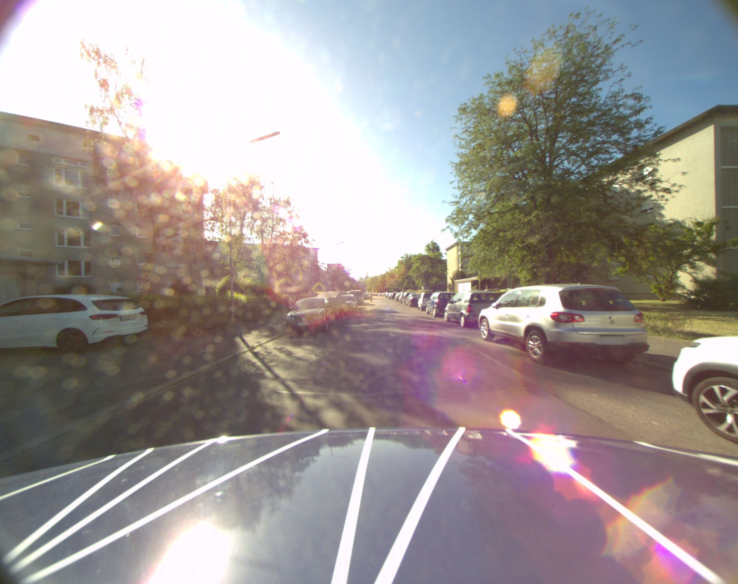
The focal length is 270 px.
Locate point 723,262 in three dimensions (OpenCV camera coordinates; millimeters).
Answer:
(24403, -2032, 17883)

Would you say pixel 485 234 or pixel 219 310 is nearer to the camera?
pixel 219 310

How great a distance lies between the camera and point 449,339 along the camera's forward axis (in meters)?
8.90

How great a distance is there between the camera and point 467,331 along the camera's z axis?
10.8 m

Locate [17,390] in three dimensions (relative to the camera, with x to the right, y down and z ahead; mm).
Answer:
(-6369, 1780, 4903)

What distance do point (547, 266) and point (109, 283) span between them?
37.2m

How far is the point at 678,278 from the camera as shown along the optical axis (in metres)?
18.5

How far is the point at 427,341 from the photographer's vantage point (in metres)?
8.51

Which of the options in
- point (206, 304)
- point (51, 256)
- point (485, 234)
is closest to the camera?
point (206, 304)

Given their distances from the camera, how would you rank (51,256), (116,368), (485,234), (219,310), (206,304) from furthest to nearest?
(51,256) → (485,234) → (219,310) → (206,304) → (116,368)

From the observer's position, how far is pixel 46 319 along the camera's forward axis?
701cm

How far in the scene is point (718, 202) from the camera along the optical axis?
1763 cm

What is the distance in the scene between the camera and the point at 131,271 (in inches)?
1016

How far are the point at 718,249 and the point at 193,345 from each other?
28.8 m

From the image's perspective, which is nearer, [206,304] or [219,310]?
[206,304]

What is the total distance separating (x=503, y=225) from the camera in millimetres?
21688

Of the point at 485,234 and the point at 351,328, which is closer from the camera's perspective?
the point at 351,328

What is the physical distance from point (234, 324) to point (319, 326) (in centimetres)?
507

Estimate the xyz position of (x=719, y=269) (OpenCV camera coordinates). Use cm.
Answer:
(2375, -154, 1761)

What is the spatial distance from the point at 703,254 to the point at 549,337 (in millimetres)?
19429

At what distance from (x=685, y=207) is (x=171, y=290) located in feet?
133

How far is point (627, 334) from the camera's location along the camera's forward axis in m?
4.57

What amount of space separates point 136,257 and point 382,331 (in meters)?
28.0
